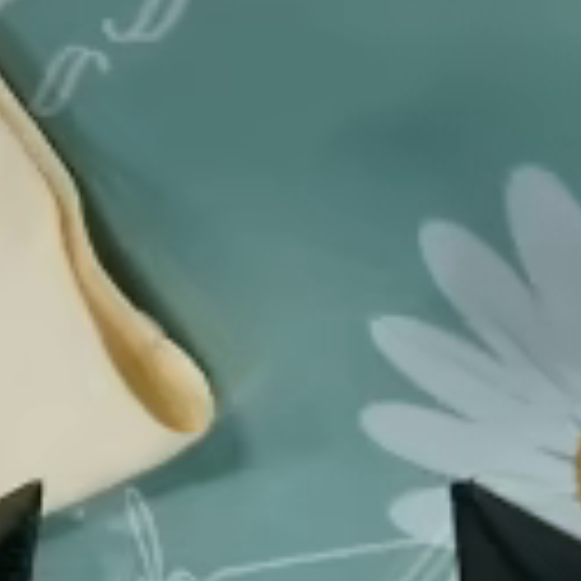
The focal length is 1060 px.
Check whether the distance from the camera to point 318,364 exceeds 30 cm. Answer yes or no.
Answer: no
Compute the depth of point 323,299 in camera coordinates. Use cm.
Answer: 21.6 cm
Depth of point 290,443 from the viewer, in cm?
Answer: 23.9 cm
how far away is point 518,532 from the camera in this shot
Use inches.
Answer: 6.7 in
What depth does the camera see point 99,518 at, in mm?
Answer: 288 mm
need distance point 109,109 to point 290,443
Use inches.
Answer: 3.3 in
